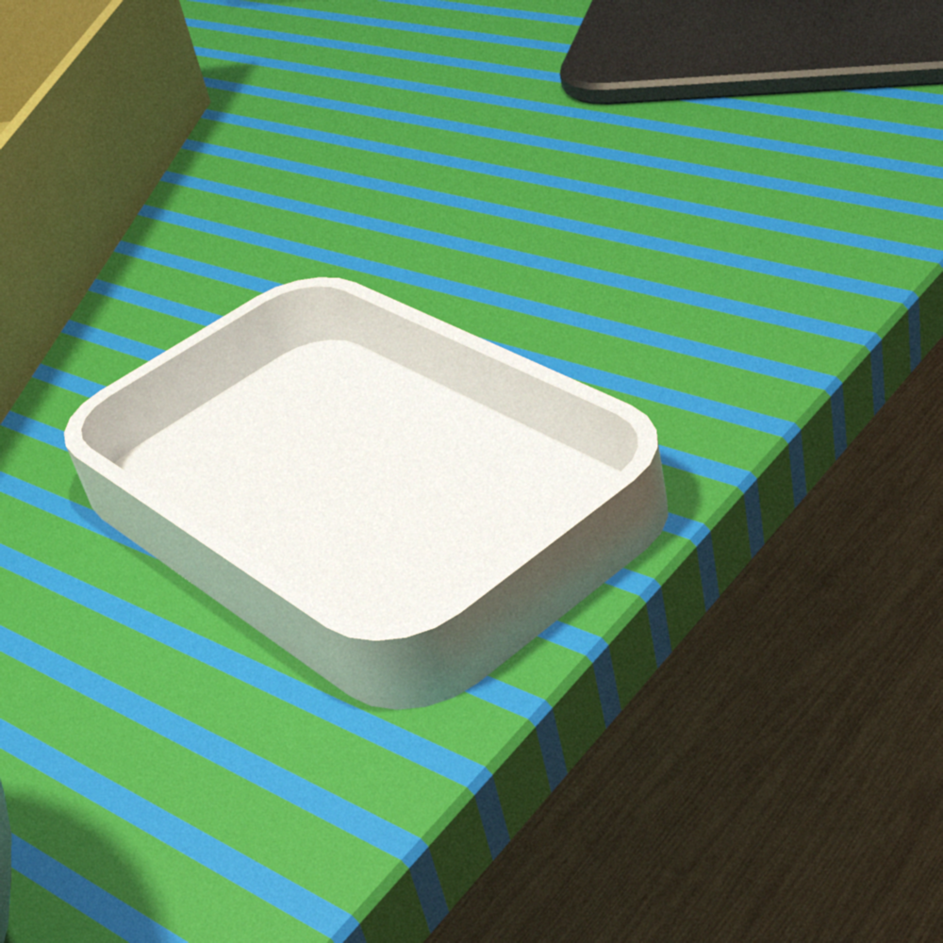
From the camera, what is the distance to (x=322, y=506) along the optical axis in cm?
52.7

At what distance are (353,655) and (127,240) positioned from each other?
1.038 ft

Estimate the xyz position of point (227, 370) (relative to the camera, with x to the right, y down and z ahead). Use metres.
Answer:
(-0.085, -0.035, 0.588)

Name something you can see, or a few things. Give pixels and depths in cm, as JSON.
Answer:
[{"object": "tray", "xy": [372, 485], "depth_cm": 53.1}]

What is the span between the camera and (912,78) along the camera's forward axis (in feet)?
2.213

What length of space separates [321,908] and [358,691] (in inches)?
2.71

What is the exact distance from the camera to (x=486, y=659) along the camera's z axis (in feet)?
1.491

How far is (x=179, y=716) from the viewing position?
0.468 meters

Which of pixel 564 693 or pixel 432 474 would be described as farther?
pixel 432 474

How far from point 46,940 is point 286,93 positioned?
480 mm

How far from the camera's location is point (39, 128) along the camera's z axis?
64.2cm

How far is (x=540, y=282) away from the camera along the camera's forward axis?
614mm

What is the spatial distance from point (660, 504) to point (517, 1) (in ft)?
1.371

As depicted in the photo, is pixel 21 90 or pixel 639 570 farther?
pixel 21 90

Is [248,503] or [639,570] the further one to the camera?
[248,503]

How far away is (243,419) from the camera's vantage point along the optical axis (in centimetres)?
57.4

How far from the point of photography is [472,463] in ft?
1.737

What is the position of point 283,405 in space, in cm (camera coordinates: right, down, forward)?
(-6.5, -2.3, 57.7)
